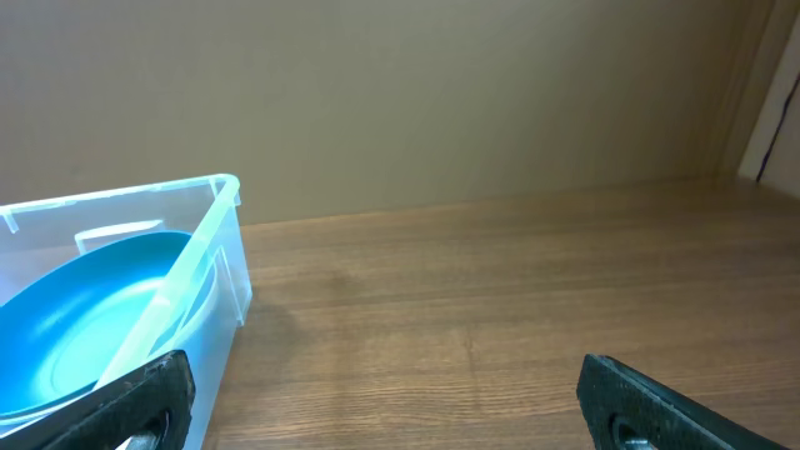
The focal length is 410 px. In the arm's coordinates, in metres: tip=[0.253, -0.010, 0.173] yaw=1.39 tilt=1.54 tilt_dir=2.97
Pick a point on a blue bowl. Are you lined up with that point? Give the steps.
Blue bowl: pixel (68, 319)
Spot straight below the gripper: below the image
Error right in the image ≈ -0.334 m
Error up in the image ≈ 0.233 m
Image right, in the arm's axes = (cos(yaw), sin(yaw)) = (cos(1.39), sin(1.39)) = (0.180, 0.984)
Image up, in the arm's axes = (-sin(yaw), cos(yaw)) = (-0.984, 0.180)
Move = error right × image right + error up × image up = -0.334 × (0.180, 0.984) + 0.233 × (-0.984, 0.180) = (-0.289, -0.287) m
Target = tip + move = (0.253, -0.010) + (-0.289, -0.287) = (-0.036, -0.297) m
Length of the move = √((-0.289)² + (-0.287)²) = 0.407 m
Lined up (within 0.02 m)? 0.407 ≥ 0.02, so no
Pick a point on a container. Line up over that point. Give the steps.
Container: pixel (163, 225)
Spot straight below the gripper: below the image
Error right in the image ≈ -0.265 m
Error up in the image ≈ 0.316 m
Image right, in the arm's axes = (cos(yaw), sin(yaw)) = (cos(1.39), sin(1.39)) = (0.180, 0.984)
Image up, in the arm's axes = (-sin(yaw), cos(yaw)) = (-0.984, 0.180)
Move = error right × image right + error up × image up = -0.265 × (0.180, 0.984) + 0.316 × (-0.984, 0.180) = (-0.359, -0.204) m
Target = tip + move = (0.253, -0.010) + (-0.359, -0.204) = (-0.106, -0.214) m
Length of the move = √((-0.359)² + (-0.204)²) = 0.413 m
Lined up to begin with (within 0.02 m)? 0.413 ≥ 0.02, so no
